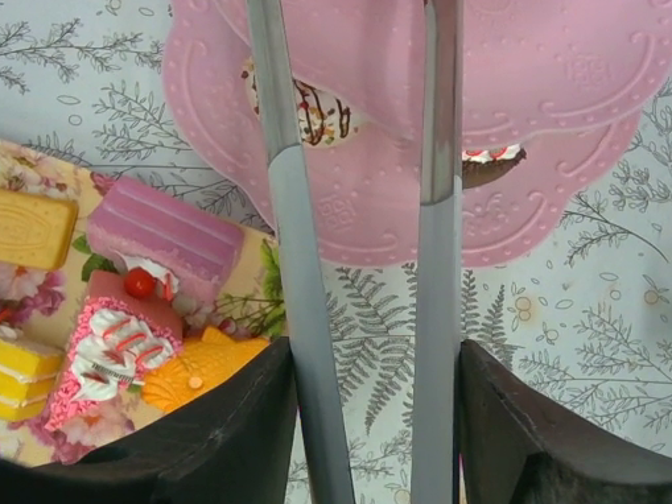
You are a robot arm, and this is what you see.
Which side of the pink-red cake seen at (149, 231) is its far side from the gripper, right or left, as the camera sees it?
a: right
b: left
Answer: b: left
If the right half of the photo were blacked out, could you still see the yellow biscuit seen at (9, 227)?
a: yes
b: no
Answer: a: yes
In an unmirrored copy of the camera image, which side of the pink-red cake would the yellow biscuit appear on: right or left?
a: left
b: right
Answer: a: left
